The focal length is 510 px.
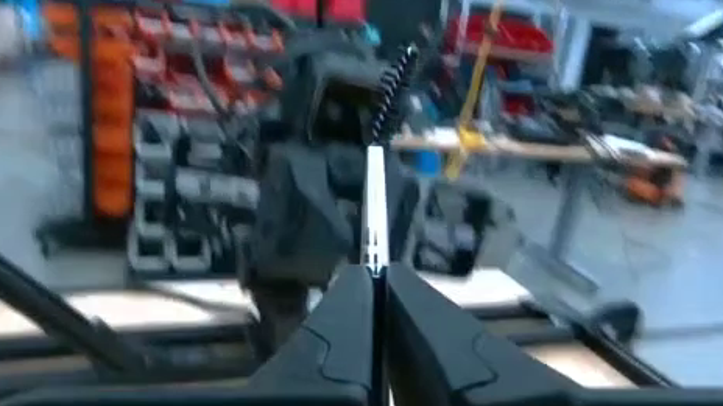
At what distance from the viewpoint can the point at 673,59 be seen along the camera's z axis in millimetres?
4904

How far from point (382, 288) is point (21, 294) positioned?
35.8cm

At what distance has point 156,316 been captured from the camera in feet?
1.640

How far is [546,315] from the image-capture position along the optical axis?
0.616m

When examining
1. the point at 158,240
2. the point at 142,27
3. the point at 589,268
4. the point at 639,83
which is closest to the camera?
the point at 142,27

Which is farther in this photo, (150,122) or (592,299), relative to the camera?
(592,299)

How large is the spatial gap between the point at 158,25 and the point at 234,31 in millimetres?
278

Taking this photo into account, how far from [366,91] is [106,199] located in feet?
7.166

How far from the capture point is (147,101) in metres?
1.879

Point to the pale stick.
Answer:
[373,234]

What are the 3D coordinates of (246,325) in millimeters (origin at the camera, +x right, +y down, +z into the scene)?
(-113, 120, 487)

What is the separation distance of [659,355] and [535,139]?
3.598 feet

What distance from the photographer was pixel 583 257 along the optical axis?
3.202 meters

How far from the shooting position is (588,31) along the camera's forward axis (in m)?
4.798

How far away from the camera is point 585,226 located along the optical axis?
3762mm

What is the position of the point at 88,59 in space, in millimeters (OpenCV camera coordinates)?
(-1108, -580, 1948)

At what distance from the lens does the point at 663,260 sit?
10.960 feet

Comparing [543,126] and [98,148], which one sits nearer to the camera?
[98,148]
